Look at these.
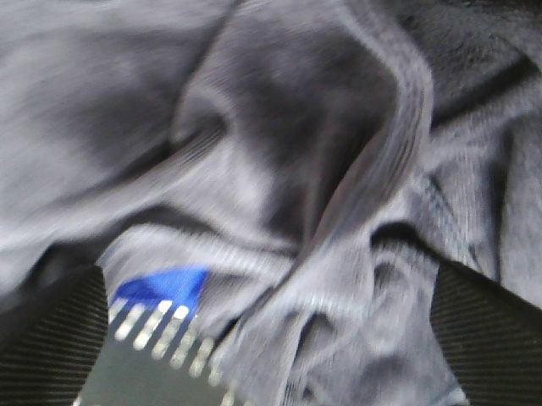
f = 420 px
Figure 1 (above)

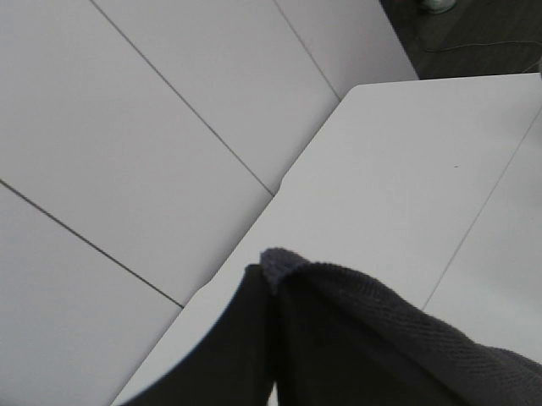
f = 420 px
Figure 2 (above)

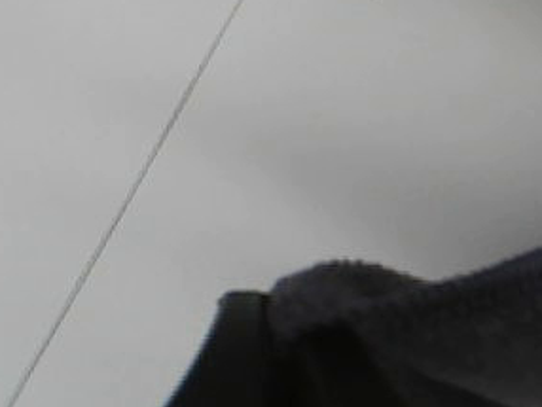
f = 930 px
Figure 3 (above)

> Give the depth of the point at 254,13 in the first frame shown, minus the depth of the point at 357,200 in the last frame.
-39.7 cm
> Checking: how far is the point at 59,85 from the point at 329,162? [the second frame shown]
68.1 cm
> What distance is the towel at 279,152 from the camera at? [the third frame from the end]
16.9 cm
